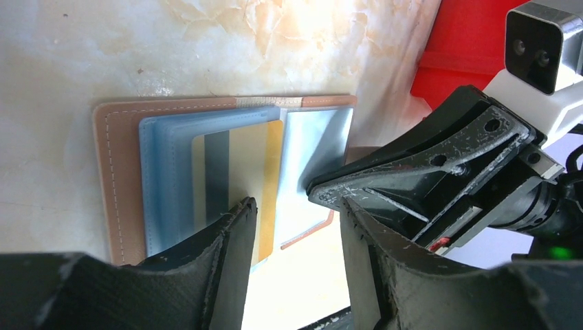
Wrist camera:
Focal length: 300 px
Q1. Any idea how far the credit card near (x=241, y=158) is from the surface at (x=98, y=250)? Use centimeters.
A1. 6.8 centimetres

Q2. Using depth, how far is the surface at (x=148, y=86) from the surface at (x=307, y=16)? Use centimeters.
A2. 9.1 centimetres

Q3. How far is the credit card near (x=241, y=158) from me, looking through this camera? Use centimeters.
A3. 14.1 centimetres

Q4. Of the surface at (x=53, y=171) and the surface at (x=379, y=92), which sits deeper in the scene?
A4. The surface at (x=379, y=92)

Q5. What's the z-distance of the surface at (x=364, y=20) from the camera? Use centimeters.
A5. 19.5 centimetres

